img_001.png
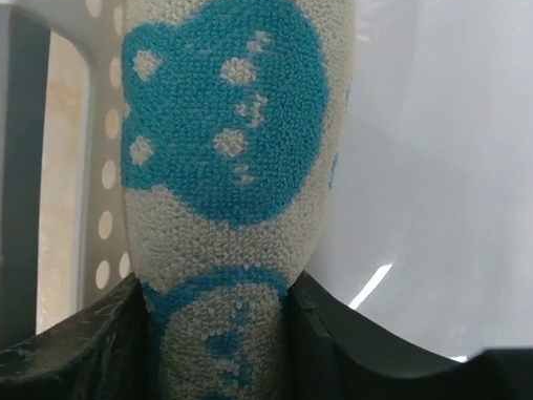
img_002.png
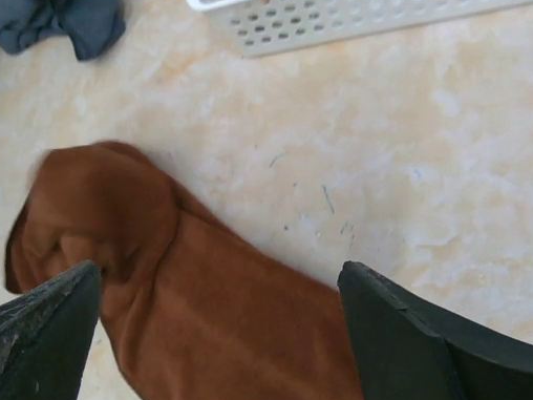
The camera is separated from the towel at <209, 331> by 35cm.
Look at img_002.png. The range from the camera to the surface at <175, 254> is 37cm.
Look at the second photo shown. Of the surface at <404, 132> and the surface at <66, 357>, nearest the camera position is the surface at <66, 357>.
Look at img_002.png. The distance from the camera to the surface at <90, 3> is 45cm.
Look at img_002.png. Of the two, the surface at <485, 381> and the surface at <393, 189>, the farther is the surface at <393, 189>.
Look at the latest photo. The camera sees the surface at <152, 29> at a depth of 46cm.
